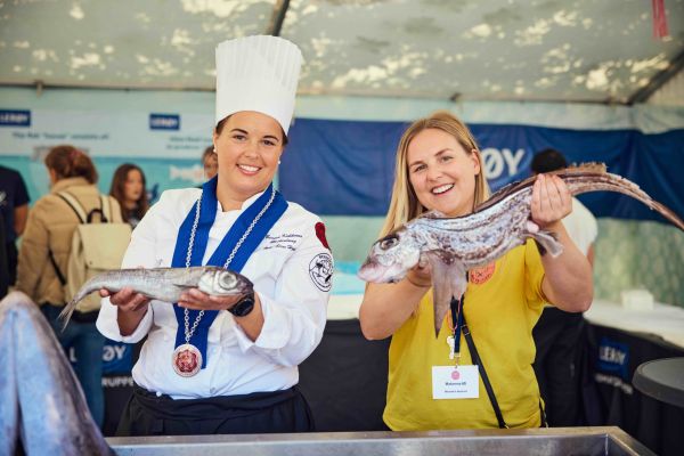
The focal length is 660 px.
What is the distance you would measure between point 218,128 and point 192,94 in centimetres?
417

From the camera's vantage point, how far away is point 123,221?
4.69 meters

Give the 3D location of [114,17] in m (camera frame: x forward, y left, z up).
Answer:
(4.94, 1.71, 1.58)

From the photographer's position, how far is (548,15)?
5074mm

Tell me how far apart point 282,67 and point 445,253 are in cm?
100

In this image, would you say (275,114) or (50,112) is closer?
(275,114)

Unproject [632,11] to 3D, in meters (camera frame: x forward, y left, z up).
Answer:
(5.01, -2.22, 1.65)

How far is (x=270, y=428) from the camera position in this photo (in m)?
1.89

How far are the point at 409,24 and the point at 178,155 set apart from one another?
245 cm

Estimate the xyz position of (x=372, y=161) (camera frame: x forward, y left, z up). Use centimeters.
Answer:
(636, -29, 65)

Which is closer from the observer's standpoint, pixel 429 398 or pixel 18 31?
pixel 429 398

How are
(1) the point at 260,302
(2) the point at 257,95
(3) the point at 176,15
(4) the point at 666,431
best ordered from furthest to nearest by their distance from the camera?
(3) the point at 176,15, (4) the point at 666,431, (2) the point at 257,95, (1) the point at 260,302

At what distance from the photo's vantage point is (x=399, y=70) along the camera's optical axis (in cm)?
586

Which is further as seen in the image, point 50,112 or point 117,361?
point 50,112

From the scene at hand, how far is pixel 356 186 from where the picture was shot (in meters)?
6.34

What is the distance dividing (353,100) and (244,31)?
1.47 m

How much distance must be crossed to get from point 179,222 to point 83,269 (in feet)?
7.75

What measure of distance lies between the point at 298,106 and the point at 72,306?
4688 mm

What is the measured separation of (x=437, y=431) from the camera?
1612 mm

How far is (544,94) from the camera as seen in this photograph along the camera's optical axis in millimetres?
6383

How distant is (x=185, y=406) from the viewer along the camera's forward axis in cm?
183

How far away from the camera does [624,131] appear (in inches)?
259

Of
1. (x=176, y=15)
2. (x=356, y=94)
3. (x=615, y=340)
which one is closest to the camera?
(x=615, y=340)
